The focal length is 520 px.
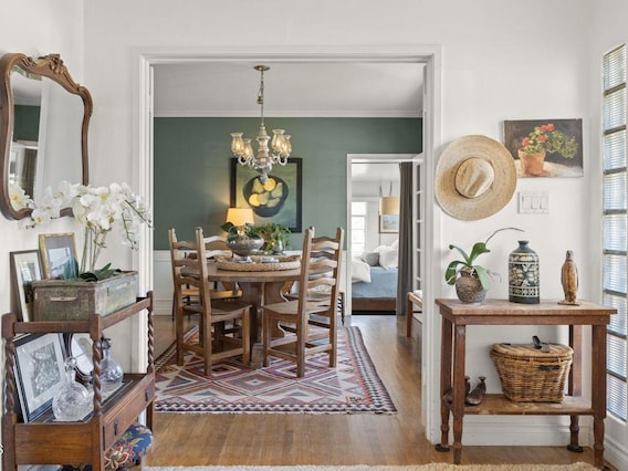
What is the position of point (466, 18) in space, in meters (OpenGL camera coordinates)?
(0.80, 1.14, -2.73)

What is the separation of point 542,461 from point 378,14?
2395 mm

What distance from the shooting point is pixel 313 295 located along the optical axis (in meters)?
4.54

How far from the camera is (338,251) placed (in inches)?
176

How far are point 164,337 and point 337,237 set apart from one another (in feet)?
6.83

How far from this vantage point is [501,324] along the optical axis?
2435mm

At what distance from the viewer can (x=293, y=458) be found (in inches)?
100

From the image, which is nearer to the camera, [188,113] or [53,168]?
[53,168]

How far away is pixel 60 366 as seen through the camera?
2151 mm

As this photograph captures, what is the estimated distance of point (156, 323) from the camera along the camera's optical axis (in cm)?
586

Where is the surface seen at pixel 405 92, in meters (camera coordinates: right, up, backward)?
(0.99, 1.55, -5.61)

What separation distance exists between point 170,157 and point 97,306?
15.9ft

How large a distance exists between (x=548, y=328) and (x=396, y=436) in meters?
1.00

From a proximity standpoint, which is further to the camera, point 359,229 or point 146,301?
point 359,229

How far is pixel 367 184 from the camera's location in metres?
10.9

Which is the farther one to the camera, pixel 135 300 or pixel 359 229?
pixel 359 229

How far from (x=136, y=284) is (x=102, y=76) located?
1116 mm

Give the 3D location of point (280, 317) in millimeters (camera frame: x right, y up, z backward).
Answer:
(-259, -632, -3971)

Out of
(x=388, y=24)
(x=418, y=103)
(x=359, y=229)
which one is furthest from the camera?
(x=359, y=229)

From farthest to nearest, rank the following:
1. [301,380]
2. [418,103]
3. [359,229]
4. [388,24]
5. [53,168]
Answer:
[359,229]
[418,103]
[301,380]
[388,24]
[53,168]

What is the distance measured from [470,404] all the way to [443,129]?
4.55ft

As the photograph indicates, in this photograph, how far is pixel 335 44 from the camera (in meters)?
2.69

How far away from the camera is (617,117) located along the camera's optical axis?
256 centimetres
